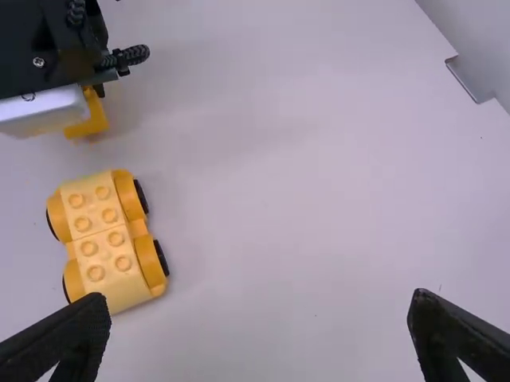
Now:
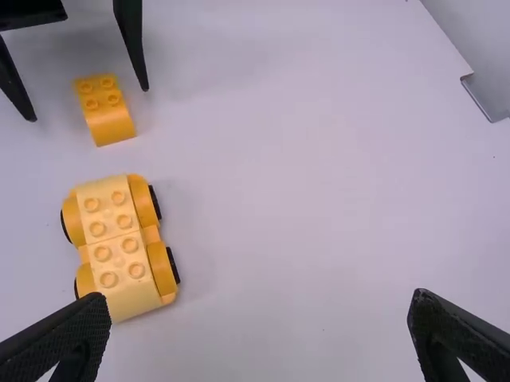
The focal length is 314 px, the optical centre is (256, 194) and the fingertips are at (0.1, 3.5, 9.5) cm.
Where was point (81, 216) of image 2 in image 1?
[66, 213]
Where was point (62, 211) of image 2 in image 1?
[47, 208]
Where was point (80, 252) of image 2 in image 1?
[68, 248]
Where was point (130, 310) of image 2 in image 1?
[120, 303]
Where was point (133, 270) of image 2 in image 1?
[119, 263]
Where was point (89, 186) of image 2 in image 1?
[73, 183]
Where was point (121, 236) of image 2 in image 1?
[107, 230]
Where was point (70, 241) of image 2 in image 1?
[57, 238]
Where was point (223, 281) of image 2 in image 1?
[213, 271]
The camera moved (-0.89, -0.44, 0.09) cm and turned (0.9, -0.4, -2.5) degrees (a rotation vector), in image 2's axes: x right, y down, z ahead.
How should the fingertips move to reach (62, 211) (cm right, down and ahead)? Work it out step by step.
Same point in image 1: (47, 208)
Lens distortion: small, but there's too little parallax to triangulate reliably
Depth by eye ≈ 19.8 cm
Right of the camera ≈ -12.4 cm
Down from the camera ≈ 1.1 cm
From the fingertips = (right, down, depth) - fingertips = (-12.4, 1.1, 19.8) - (0.1, 3.5, 9.5) = (-12.5, -2.4, 10.3) cm
Between the fingers? no
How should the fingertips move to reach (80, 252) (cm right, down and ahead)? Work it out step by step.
Same point in image 1: (68, 248)
Lens distortion: small, but there's too little parallax to triangulate reliably
Depth by eye ≈ 20.0 cm
Right of the camera = (x - centre x) · depth / focal length = (80 - 256) · 20.0 / 314 = -11.2 cm
Down from the camera = (y - centre y) · depth / focal length = (252 - 194) · 20.0 / 314 = 3.7 cm
From the fingertips = (right, down, depth) - fingertips = (-11.2, 3.7, 20.0) - (0.1, 3.5, 9.5) = (-11.3, 0.2, 10.5) cm
Between the fingers? no
